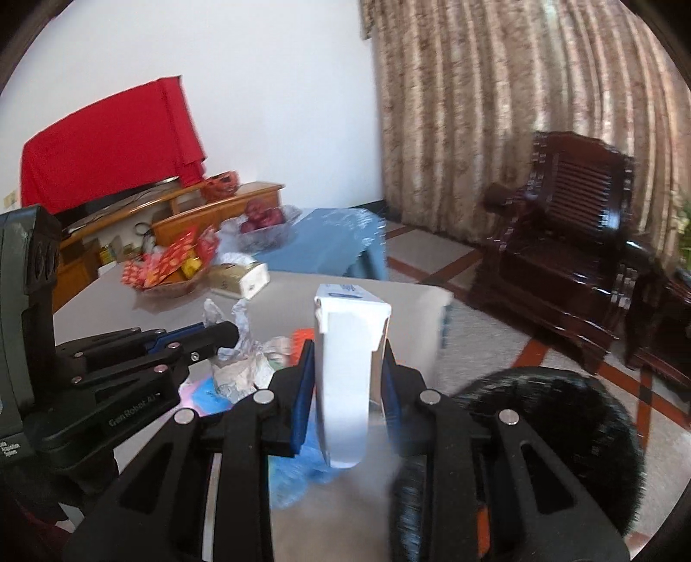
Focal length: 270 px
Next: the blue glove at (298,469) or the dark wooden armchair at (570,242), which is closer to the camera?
the blue glove

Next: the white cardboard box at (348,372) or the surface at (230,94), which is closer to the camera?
the white cardboard box at (348,372)

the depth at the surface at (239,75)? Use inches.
52.7 in

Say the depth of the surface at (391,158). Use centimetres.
231.2 cm

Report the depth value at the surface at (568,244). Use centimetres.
107.7 cm

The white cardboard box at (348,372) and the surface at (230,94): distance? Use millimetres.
2037 mm

